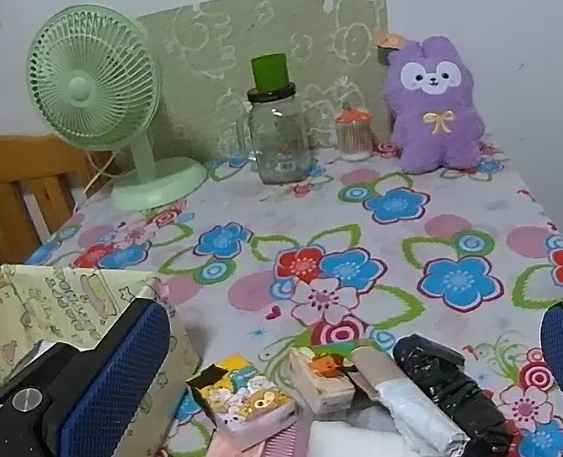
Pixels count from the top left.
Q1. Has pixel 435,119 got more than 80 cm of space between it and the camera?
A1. no

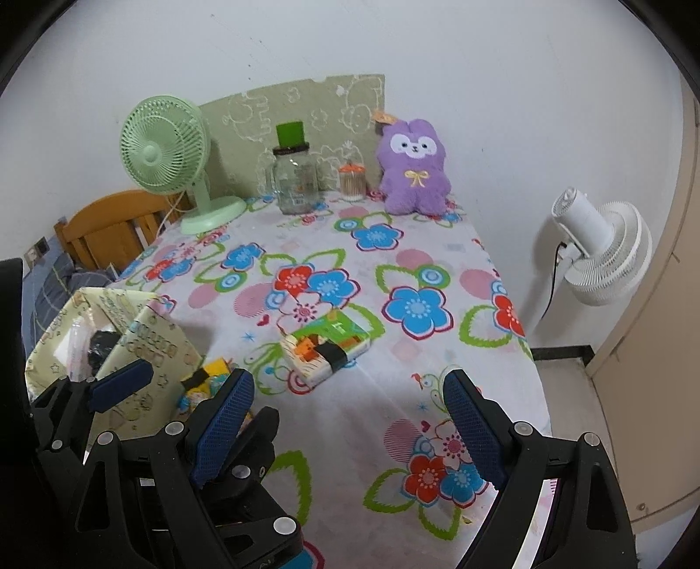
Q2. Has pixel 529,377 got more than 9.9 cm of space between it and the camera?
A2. yes

